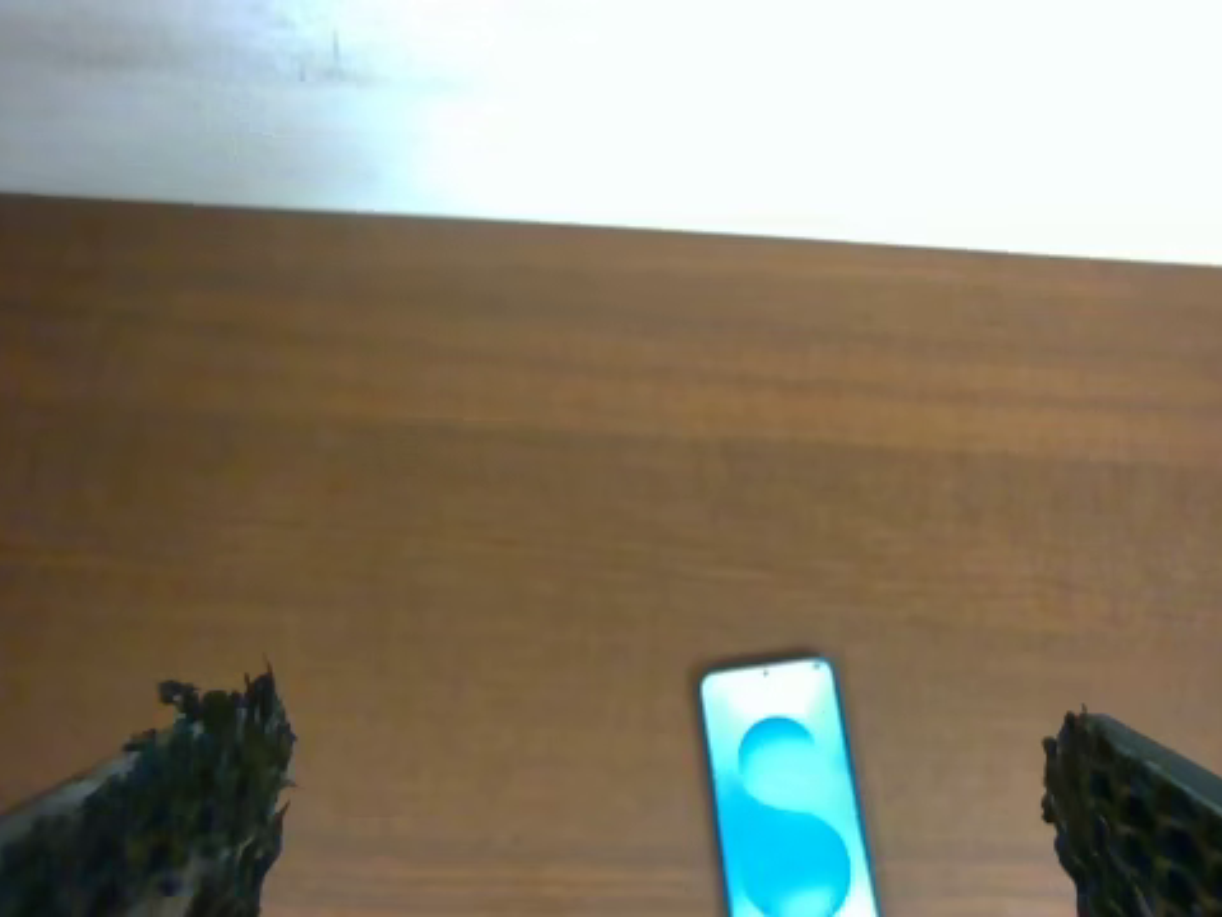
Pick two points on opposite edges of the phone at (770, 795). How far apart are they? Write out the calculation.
Real size ≈ 7.3 cm
Edges: (716, 803), (855, 784)
Size in the image = sqrt((855 - 716)^2 + (803 - 784)^2) = 140 px
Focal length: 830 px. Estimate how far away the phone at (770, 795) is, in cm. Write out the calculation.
Depth = focal length * real size / size in the image = 830 * 7.3 / 140 = 43.3 cm
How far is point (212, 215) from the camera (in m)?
0.544
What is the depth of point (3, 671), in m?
0.445
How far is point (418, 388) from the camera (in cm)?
50.7
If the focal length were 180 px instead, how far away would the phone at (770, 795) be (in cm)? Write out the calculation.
Depth = focal length * real size / size in the image = 180 * 7.3 / 140 = 9.4 cm
